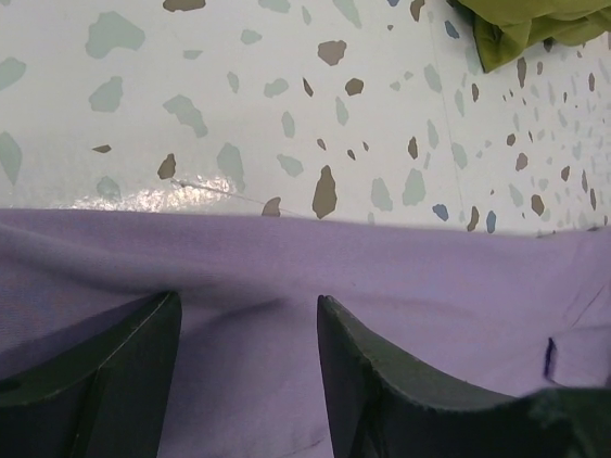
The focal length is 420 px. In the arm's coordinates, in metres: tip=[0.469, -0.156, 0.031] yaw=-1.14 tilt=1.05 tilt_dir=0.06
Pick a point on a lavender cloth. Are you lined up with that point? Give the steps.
Lavender cloth: at (16, 284)
Going straight down, the gripper lands at: (228, 301)
Offset right in the image: about -0.070 m
Offset up in the image: about 0.007 m
Image right, in the arm's axes = (cos(yaw), sin(yaw)) = (cos(-1.14), sin(-1.14)) = (0.418, -0.909)
Image up, in the arm's axes = (-sin(yaw), cos(yaw)) = (0.909, 0.418)
Move = offset right * image right + offset up * image up = -0.070 * (0.418, -0.909) + 0.007 * (0.909, 0.418) = (-0.023, 0.067) m
Goal = tip + move = (0.469, -0.156) + (-0.023, 0.067) = (0.446, -0.089) m
Distance to move = sqrt((-0.023)^2 + 0.067^2) = 0.071 m
Lined up (within 0.02 m)? 0.071 >= 0.02, so no
